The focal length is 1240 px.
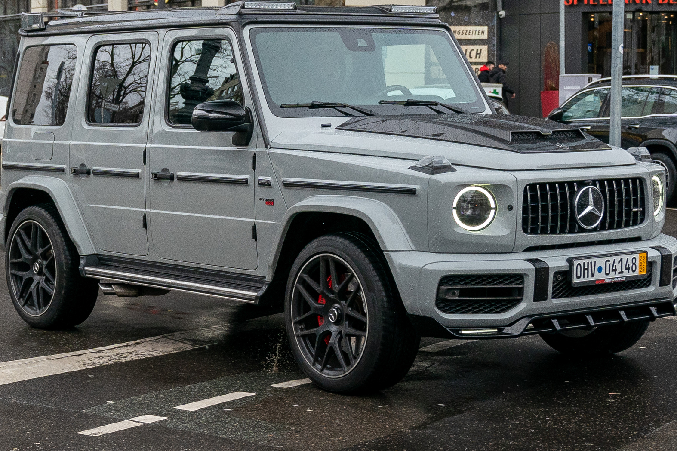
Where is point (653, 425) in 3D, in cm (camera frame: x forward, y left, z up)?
(574, -147, -93)

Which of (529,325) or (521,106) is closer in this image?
(529,325)

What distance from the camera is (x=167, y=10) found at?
24.8 feet

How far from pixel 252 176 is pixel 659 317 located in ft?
7.50

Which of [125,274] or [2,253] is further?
[2,253]

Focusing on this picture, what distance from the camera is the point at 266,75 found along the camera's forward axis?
6.88 m

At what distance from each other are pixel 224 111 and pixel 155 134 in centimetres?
88

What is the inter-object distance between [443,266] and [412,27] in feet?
7.26

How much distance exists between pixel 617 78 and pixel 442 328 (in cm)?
466

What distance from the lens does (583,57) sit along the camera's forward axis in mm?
31168

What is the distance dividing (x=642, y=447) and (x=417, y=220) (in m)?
1.48

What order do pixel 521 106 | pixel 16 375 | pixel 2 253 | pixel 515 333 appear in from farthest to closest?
pixel 521 106 → pixel 2 253 → pixel 16 375 → pixel 515 333

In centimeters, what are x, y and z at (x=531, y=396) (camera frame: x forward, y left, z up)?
(633, -99, -88)

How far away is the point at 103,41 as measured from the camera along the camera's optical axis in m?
7.87

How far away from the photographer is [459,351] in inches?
296

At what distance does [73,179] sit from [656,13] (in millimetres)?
25174

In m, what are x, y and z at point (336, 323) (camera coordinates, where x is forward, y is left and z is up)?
(6.27, 0.01, -0.50)

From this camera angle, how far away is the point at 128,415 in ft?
19.8

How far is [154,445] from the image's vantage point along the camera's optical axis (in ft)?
18.1

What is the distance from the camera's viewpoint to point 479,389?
6.50m

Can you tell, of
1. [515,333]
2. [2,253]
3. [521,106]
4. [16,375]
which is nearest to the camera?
[515,333]

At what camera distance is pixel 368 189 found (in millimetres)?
6098
